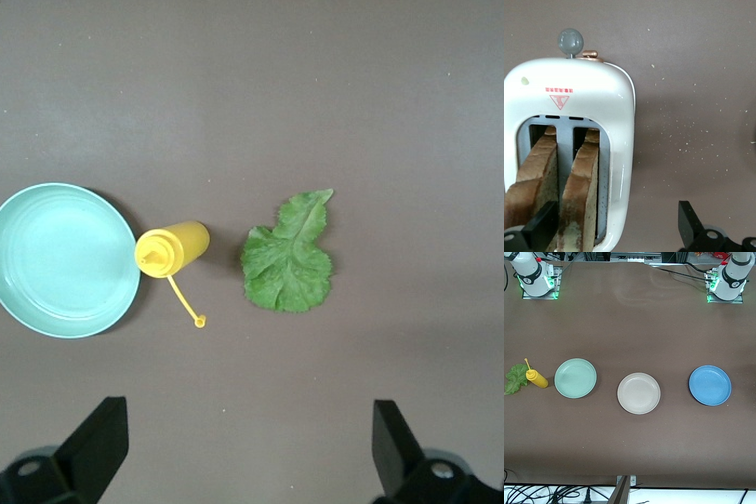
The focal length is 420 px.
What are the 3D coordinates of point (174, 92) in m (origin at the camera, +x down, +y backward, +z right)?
(-0.194, -0.518, -0.093)

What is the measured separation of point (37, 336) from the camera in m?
0.589

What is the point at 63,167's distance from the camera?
21.52 inches

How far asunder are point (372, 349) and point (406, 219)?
0.178 meters

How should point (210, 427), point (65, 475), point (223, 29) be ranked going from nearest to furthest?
point (65, 475) → point (223, 29) → point (210, 427)

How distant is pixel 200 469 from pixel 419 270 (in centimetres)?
41.8

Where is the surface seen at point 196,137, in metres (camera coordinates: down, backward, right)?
(-0.142, -0.524, -0.068)

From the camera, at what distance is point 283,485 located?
59.3 cm

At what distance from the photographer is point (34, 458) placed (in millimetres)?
121

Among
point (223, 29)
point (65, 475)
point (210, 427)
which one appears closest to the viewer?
point (65, 475)

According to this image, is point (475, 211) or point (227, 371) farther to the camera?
point (227, 371)

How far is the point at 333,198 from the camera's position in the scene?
0.520 m

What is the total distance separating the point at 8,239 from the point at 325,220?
15.90 inches

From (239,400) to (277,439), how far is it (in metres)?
0.079

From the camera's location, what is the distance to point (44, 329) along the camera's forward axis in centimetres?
55.9

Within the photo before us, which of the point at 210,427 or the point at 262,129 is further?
the point at 210,427

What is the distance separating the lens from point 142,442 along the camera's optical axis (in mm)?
602

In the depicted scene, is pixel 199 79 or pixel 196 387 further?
pixel 196 387

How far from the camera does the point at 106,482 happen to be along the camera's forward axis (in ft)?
0.447

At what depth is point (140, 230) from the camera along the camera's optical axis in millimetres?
550

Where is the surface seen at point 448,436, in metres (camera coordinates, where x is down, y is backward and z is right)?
(0.256, -0.556, 0.272)

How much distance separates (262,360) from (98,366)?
0.226 meters

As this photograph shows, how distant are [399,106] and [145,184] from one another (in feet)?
1.076
